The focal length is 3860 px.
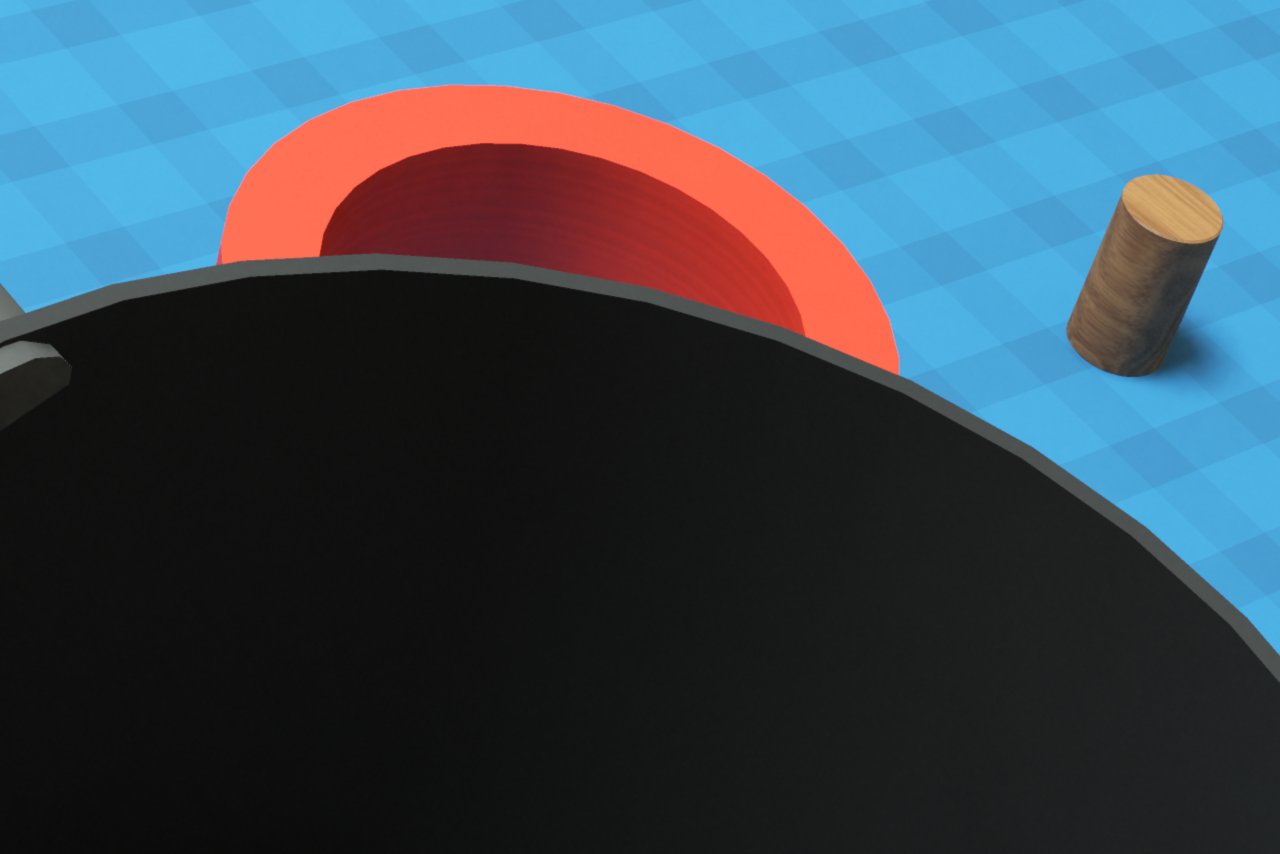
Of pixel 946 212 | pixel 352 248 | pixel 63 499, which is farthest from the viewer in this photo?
pixel 946 212

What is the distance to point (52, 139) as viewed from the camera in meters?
0.659

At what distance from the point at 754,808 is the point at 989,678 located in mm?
47

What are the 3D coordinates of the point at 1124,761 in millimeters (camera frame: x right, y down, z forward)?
(60, 42, 481)

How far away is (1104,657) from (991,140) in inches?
10.38

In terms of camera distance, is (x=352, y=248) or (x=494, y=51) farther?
(x=494, y=51)

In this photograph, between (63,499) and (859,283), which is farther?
(859,283)

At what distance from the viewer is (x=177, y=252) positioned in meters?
0.645

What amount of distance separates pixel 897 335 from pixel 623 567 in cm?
18.1

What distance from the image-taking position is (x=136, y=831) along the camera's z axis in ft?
1.725

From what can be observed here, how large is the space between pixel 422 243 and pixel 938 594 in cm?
15.5

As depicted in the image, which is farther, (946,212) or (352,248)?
(946,212)

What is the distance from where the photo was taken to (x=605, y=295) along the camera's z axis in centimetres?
47.9

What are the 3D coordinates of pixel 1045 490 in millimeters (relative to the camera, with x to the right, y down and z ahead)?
(50, 8, 475)

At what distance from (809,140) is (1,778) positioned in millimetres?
261

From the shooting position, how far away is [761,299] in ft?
1.992

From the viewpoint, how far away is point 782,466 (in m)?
0.491

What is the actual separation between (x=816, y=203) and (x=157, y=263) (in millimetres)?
127

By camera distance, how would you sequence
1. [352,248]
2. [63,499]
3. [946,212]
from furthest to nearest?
[946,212] > [352,248] > [63,499]

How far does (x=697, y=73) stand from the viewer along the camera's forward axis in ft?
2.366

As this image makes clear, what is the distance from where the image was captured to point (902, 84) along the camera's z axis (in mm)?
735

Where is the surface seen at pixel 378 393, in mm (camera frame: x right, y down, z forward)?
(-33, -4, 485)

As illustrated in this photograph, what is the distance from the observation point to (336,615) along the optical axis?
0.509m
